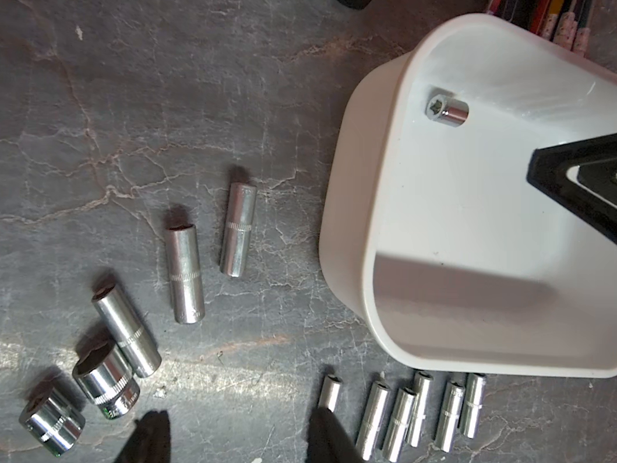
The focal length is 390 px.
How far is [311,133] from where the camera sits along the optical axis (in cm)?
23.7

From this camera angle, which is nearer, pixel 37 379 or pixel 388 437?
pixel 37 379

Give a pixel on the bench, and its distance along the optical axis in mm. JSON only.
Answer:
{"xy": [20, 350], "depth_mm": 177}

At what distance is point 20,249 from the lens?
0.558 ft

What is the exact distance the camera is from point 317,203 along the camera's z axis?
24.6 centimetres

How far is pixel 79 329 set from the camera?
190 millimetres

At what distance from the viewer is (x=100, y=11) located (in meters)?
0.171

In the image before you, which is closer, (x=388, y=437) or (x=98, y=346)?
(x=98, y=346)

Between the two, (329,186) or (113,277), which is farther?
(329,186)

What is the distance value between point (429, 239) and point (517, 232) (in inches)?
3.36

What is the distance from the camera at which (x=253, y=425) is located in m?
0.249

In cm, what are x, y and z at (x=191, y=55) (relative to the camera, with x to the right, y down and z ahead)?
(-6.2, -8.8, 19.5)

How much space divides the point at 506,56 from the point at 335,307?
0.541 feet

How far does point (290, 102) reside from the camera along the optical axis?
227 mm

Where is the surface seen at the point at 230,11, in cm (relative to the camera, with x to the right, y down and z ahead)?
(-4.3, -11.1, 20.2)

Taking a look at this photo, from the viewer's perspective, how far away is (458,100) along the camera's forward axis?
277mm

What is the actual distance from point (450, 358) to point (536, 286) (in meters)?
0.161
